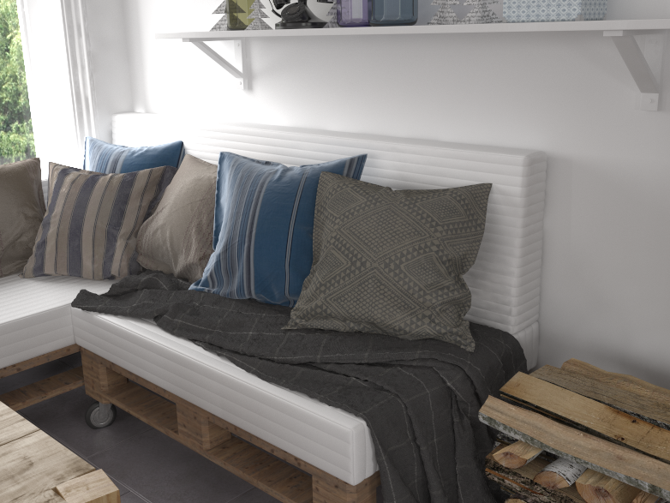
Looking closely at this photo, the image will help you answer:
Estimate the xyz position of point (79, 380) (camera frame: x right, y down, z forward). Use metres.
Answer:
(-0.84, 0.43, 2.49)

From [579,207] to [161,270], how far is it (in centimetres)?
136

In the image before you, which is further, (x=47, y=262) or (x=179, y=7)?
(x=179, y=7)

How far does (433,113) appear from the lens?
7.46 feet

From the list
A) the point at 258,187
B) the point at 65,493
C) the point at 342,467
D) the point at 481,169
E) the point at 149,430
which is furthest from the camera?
the point at 149,430

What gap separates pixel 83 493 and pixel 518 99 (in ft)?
4.80

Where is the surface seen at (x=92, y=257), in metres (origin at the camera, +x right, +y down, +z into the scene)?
(-0.84, 0.02, 2.60)

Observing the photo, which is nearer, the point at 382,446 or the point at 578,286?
the point at 382,446

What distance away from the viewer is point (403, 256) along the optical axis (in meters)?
1.93

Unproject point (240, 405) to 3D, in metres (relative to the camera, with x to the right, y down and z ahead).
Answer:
(-0.23, 0.38, 1.88)

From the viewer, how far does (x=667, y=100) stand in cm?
181

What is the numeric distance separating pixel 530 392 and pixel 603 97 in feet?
2.50

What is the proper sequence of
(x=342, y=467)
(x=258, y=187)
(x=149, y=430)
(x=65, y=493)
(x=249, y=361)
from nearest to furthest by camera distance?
1. (x=65, y=493)
2. (x=342, y=467)
3. (x=249, y=361)
4. (x=258, y=187)
5. (x=149, y=430)

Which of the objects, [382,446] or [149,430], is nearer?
[382,446]

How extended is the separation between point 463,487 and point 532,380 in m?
0.30

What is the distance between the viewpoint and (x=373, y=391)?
177cm

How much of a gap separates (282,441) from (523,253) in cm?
80

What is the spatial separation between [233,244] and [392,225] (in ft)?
1.74

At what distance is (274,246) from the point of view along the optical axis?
7.17ft

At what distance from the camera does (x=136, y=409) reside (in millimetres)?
2298

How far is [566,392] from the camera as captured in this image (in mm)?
1741

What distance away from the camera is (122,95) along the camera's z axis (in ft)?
10.9

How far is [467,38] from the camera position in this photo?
84.2 inches
